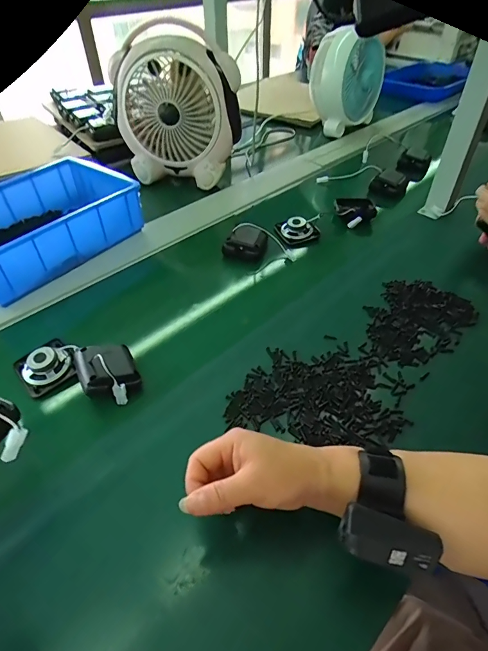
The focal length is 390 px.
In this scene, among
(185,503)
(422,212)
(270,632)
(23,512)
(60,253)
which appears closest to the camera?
(185,503)

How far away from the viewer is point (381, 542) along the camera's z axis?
0.277 meters

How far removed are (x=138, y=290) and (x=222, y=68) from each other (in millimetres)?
573

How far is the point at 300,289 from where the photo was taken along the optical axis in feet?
2.225

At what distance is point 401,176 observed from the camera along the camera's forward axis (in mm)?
830

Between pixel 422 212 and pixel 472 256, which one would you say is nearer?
pixel 472 256

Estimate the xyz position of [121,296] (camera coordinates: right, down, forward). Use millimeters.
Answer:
(-335, -80, 1072)

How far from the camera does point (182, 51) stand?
2.294 ft

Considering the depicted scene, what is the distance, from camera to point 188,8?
39.82 inches

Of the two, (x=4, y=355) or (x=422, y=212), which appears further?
(x=4, y=355)

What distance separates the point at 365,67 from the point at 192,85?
0.528 metres

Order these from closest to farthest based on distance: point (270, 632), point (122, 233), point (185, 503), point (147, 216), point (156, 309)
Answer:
point (185, 503)
point (270, 632)
point (122, 233)
point (147, 216)
point (156, 309)

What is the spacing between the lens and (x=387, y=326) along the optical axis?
1.705 feet

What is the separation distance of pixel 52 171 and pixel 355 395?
0.673 meters

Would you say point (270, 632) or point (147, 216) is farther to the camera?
point (147, 216)

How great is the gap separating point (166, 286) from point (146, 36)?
0.558m

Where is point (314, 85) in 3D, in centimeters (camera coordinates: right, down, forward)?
(19.1, -64.6, 105.7)

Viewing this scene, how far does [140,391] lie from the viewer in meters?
0.479

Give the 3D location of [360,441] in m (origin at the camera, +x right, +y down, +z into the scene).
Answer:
(0.121, 0.120, 0.407)

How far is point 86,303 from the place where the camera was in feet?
3.426

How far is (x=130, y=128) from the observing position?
2.609ft

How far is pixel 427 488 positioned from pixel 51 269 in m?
0.572

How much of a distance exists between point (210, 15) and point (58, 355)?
35.36 inches
